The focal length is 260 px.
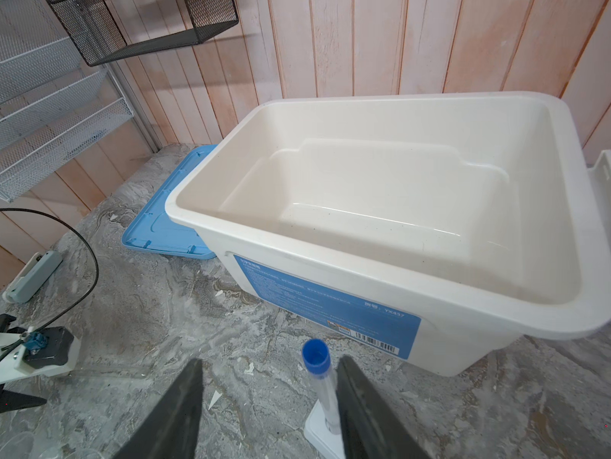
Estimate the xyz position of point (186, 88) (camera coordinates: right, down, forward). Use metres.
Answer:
(-0.304, -0.333, 0.606)

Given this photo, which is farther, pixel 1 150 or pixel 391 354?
pixel 1 150

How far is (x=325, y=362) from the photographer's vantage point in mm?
142

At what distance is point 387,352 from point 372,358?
0.023 m

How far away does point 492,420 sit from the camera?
0.258 m

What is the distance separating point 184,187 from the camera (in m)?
0.267

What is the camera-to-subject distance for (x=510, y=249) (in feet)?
0.803

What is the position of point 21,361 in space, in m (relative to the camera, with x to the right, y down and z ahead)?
(-0.272, 0.120, 0.210)

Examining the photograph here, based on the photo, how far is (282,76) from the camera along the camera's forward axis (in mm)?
508

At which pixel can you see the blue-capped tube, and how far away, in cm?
[317,358], 15.0 cm

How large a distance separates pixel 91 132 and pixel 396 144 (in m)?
0.643

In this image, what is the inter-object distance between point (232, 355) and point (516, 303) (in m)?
0.284

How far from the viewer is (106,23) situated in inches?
19.16

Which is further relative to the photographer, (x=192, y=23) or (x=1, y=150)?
(x=1, y=150)

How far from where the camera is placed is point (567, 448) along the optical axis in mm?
245

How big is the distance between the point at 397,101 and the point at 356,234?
17.9cm

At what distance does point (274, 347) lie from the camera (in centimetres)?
31.7

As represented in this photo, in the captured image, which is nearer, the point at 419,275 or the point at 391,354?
the point at 419,275
